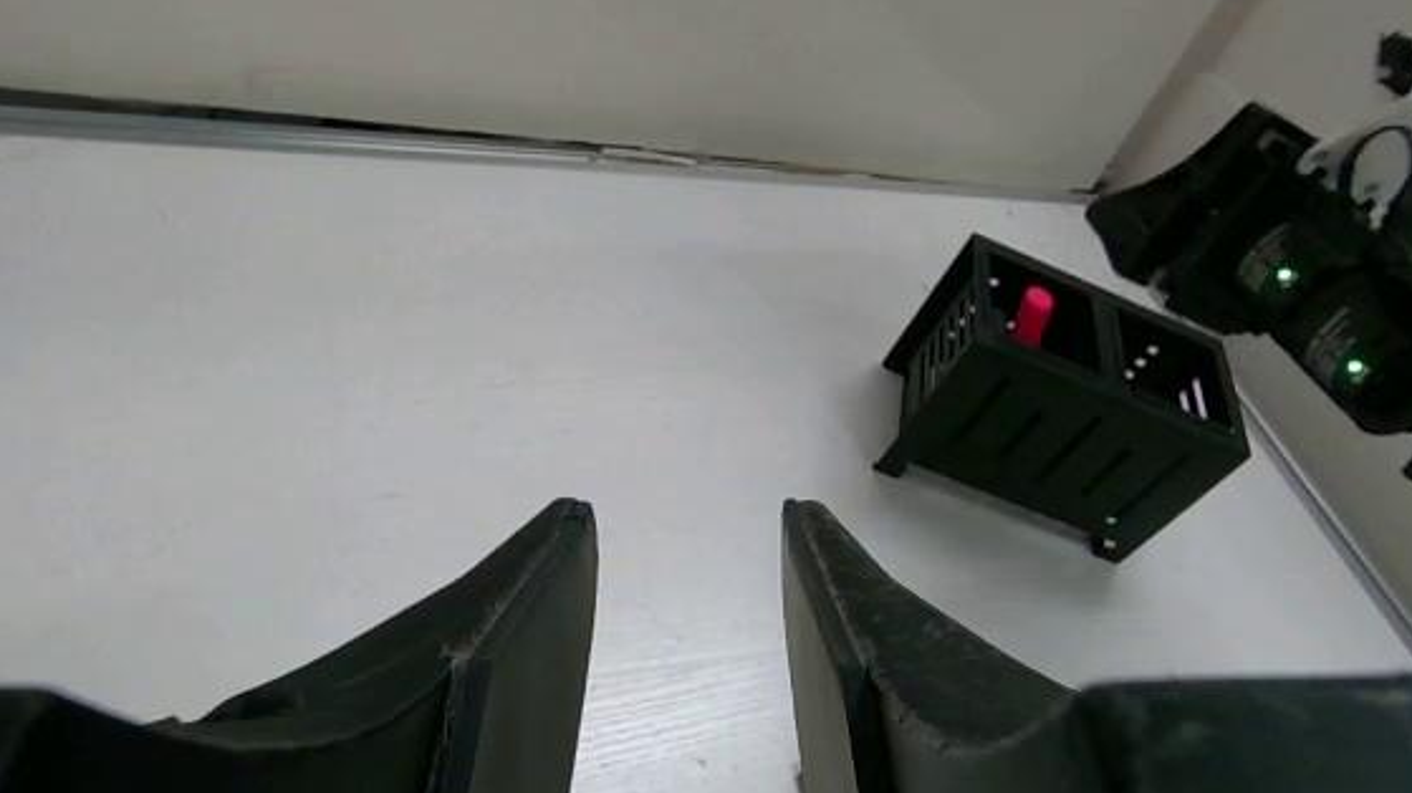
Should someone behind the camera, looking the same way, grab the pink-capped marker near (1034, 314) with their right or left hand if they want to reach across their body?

left

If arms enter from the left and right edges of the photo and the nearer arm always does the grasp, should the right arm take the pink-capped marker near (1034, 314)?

yes

